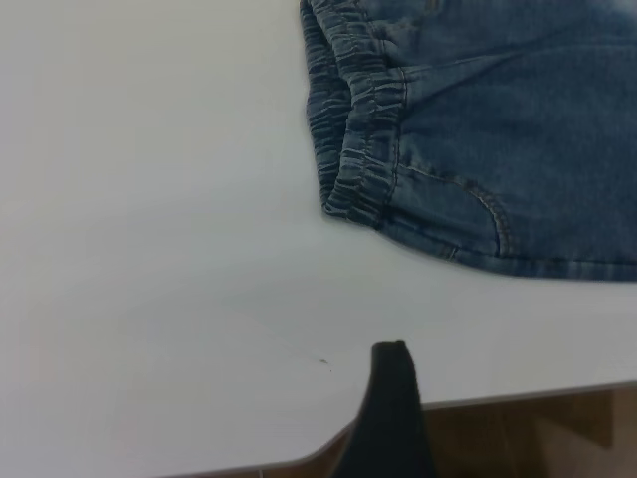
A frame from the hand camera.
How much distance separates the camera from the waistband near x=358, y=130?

0.445 meters

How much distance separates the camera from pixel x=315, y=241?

0.446 meters

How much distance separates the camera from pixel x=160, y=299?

0.427 meters

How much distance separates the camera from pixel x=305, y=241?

0.447 meters

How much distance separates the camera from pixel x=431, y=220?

0.432 meters

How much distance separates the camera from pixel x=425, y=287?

0.427 meters

